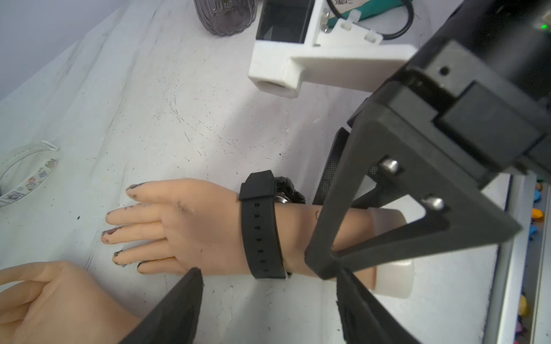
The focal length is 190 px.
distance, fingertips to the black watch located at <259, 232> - 41mm
